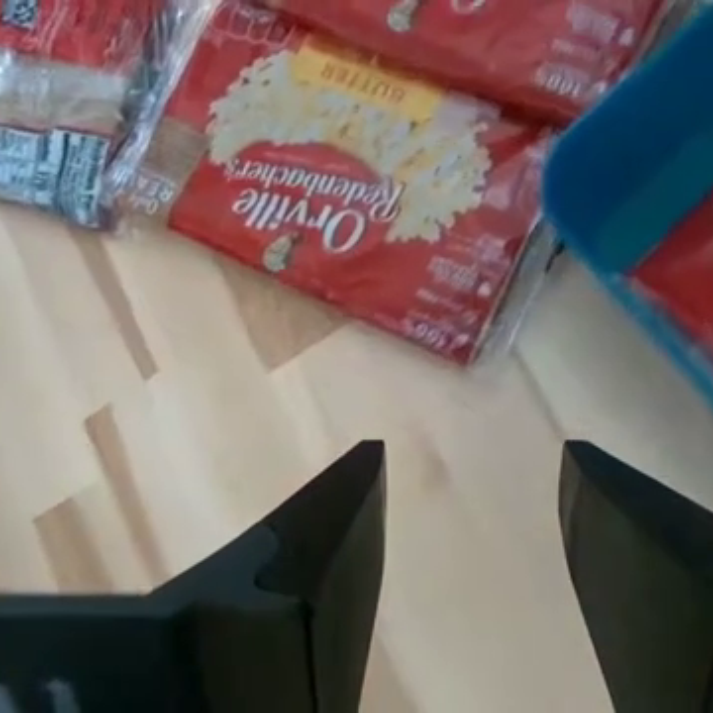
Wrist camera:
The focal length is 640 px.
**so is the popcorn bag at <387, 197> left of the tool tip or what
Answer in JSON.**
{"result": true}

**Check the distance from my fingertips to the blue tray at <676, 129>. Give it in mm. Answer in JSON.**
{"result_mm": 146}

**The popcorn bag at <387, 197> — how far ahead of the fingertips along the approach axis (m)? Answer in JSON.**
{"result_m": 0.172}

